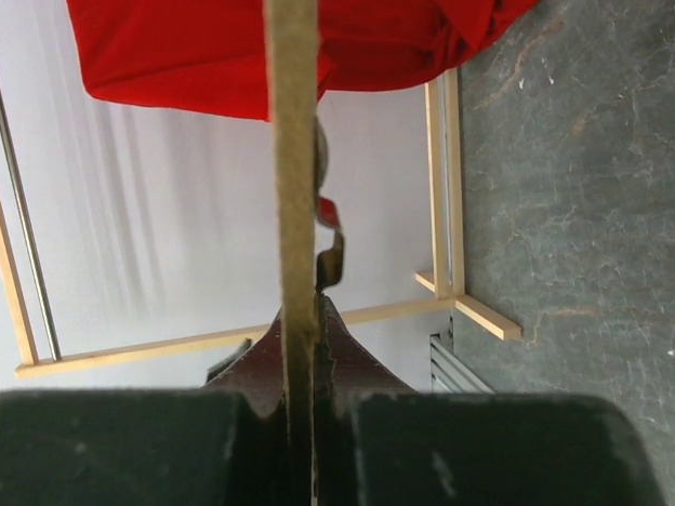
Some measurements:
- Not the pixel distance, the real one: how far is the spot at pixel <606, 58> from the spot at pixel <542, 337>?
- Around 282 mm
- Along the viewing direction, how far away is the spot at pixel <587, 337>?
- Around 447 mm
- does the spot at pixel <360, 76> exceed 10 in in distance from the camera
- Yes
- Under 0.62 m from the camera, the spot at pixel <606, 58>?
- Yes
